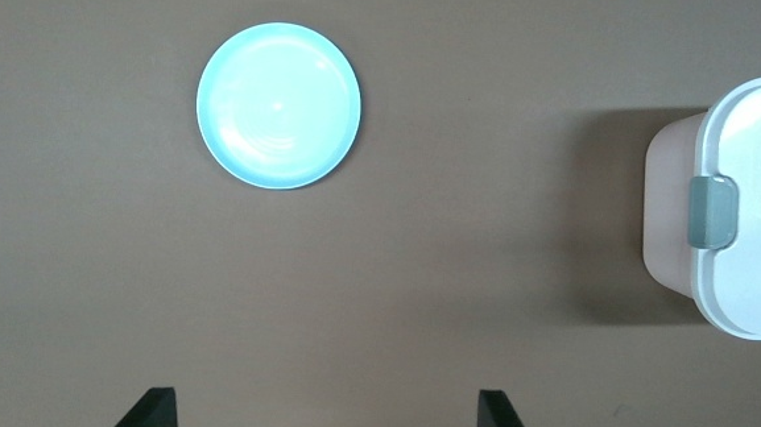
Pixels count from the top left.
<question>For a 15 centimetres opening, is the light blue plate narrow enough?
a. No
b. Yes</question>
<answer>a</answer>
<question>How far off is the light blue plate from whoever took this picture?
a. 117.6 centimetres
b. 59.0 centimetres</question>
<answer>b</answer>
